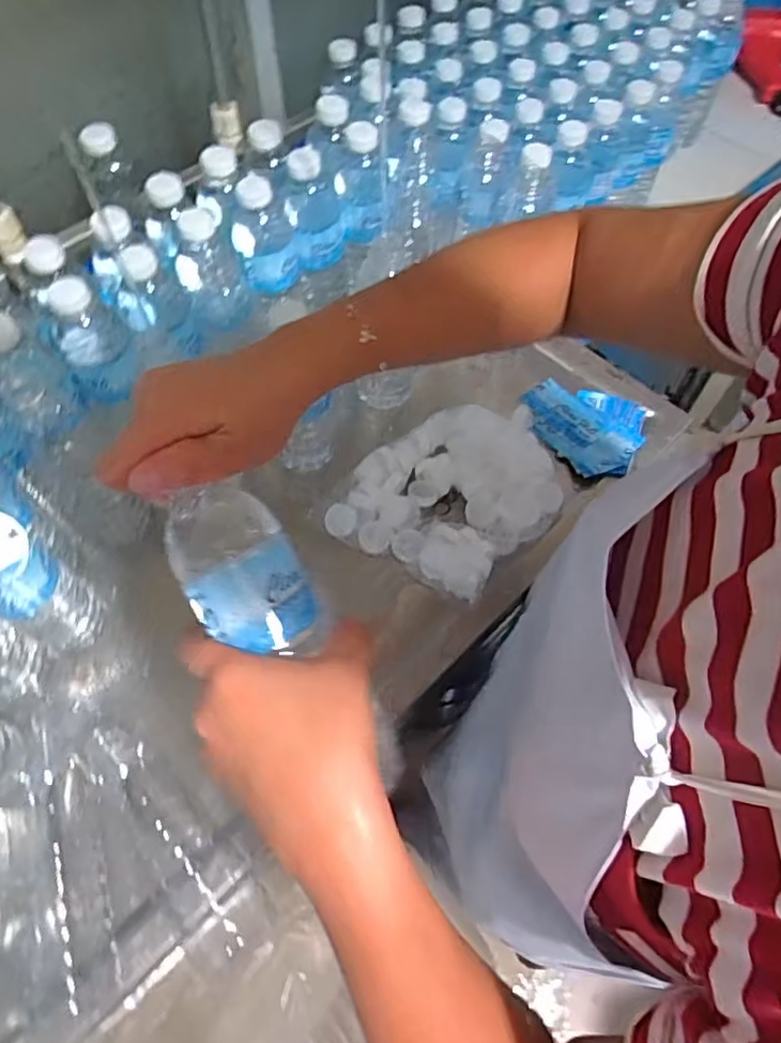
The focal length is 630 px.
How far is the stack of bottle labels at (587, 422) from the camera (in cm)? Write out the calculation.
Edges: (522, 403), (644, 435)
True span ≈ 13.8 cm
Apparent span = sqrt((644 - 522)^2 + (435 - 403)^2) = 126 px
Depth = focal length * true span / apparent span = 630 * 13.8 / 126 = 69.0 cm
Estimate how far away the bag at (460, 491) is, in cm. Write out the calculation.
Edges: (369, 554), (524, 407)
True span ≈ 21.6 cm
Apparent span = sqrt((524 - 369)^2 + (554 - 407)^2) = 214 px
Depth = focal length * true span / apparent span = 630 * 21.6 / 214 = 63.6 cm
